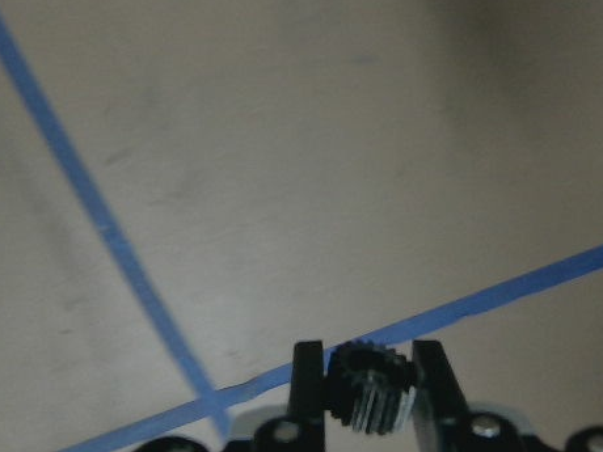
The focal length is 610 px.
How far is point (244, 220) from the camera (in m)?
0.260
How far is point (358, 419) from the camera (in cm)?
13.0
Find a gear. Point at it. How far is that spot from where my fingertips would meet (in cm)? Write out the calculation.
Where the fingertips would meet: pixel (367, 379), depth ≈ 16.0 cm
Gear: pixel (370, 381), depth ≈ 13.6 cm
Ahead = object depth - fingertip depth = 13.6 - 16.0 = -2.4 cm
Right of the fingertips ≈ -0.1 cm
Down from the fingertips ≈ -0.8 cm
Total distance = √(ahead² + right² + down²) = √((-2.4)² + (-0.1)² + (-0.8)²) = 2.5 cm
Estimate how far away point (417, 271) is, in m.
0.261
